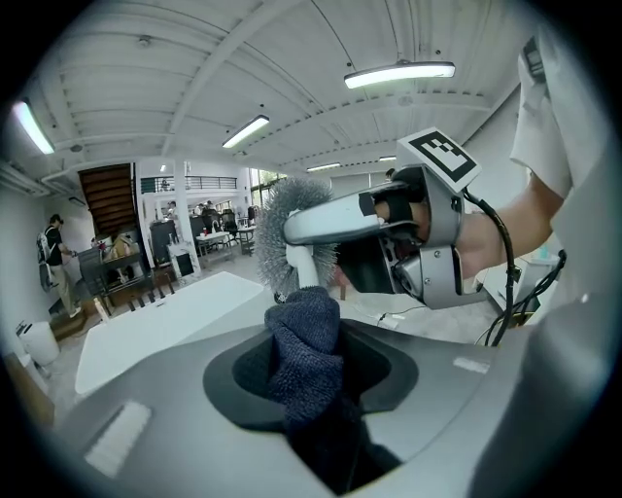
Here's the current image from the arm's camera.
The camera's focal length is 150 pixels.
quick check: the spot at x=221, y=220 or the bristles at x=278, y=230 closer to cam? Out of the spot at x=221, y=220 and the bristles at x=278, y=230, closest to the camera is the bristles at x=278, y=230.
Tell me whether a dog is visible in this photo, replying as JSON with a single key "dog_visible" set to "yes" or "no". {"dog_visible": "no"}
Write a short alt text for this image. Wide-angle view of a dark cloth and a round bristly brush in a bright workshop.
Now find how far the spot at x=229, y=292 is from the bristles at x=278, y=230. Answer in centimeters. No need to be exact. Measured in 3D, the distance from the bristles at x=278, y=230 to the spot at x=229, y=292 is 122 cm.
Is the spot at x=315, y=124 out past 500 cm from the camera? No.
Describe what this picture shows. A fisheye view from a gripper shows a dark blue cloth held in front of the camera, with a round bristly brush, a gripper-like device with a black-and-white marker on someone's arm, and a large white workshop in the background.
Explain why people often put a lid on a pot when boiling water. A lid traps heat and steam, so the water boils faster and uses less energy.
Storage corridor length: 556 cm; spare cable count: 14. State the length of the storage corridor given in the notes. The storage corridor is 556 cm long.
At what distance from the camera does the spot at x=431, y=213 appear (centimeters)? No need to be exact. The spot at x=431, y=213 appears at a camera distance of 8 cm.
